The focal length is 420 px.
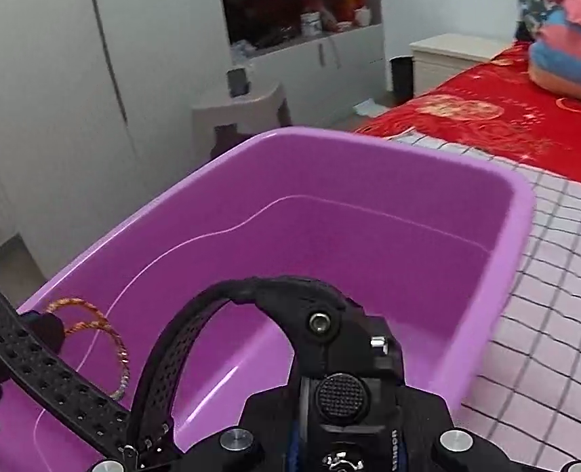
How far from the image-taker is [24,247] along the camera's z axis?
68.72 inches

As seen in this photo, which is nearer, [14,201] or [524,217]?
[524,217]

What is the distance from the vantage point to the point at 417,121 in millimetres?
815

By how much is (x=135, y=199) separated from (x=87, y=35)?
0.662 metres

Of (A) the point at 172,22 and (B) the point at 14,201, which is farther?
(A) the point at 172,22

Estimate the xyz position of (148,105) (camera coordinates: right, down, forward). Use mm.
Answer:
(-543, -490, 1453)

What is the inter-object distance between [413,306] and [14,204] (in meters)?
1.393

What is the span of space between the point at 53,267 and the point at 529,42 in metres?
2.098

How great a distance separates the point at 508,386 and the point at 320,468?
328mm

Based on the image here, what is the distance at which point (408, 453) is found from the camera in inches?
2.82

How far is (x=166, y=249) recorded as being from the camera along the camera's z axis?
32.5cm

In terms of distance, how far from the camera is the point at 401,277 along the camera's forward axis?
0.373 meters

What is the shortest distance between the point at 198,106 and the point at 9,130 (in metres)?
0.668

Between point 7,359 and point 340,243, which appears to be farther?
point 340,243

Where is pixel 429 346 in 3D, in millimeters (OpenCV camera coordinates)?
(132, 105, 373)

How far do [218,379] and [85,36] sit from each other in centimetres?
130.4

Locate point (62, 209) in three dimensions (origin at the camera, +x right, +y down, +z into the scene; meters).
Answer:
(-0.837, -0.109, 1.361)

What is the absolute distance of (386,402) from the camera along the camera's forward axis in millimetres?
78

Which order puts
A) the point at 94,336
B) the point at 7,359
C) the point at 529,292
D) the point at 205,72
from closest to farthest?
the point at 7,359, the point at 94,336, the point at 529,292, the point at 205,72

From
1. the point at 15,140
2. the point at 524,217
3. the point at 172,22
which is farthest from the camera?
the point at 172,22

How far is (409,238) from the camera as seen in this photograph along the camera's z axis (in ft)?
1.141

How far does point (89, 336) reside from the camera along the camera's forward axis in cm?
27.8

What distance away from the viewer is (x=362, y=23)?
2.110 meters
